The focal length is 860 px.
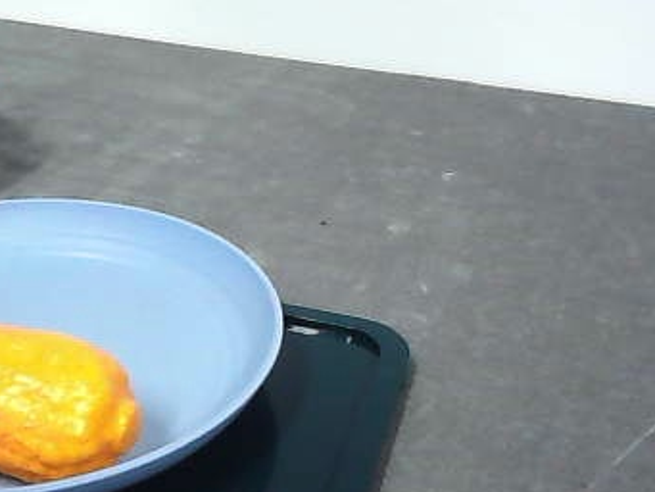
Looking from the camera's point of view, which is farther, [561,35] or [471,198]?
[561,35]

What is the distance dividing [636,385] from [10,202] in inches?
11.24

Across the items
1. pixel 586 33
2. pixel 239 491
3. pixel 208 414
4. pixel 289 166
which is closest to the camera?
pixel 239 491

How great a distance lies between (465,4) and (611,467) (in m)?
0.463

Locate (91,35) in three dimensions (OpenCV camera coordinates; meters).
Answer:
(-0.211, -0.188, 0.775)

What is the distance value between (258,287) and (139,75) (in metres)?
0.384

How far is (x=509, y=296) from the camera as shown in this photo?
42.3 cm

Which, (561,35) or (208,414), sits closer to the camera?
(208,414)

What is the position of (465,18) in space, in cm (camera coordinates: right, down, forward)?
(10.5, -17.5, 70.4)

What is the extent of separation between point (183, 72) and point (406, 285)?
35.5 cm

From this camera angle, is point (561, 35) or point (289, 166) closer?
point (289, 166)

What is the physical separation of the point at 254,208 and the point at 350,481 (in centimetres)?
22.8

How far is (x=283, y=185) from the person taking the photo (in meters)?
0.518

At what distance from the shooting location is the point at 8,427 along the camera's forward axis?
0.250 metres

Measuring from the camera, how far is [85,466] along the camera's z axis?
25.4 cm

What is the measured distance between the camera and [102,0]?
0.763m

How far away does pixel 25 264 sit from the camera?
1.270 ft

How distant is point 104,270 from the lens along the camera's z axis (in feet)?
1.274

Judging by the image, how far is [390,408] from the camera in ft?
1.073

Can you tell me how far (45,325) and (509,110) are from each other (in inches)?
16.71

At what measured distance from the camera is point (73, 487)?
240mm

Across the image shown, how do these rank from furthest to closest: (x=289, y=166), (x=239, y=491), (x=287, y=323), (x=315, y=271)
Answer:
1. (x=289, y=166)
2. (x=315, y=271)
3. (x=287, y=323)
4. (x=239, y=491)

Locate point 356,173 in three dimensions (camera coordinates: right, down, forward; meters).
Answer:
(0.017, -0.044, 0.542)
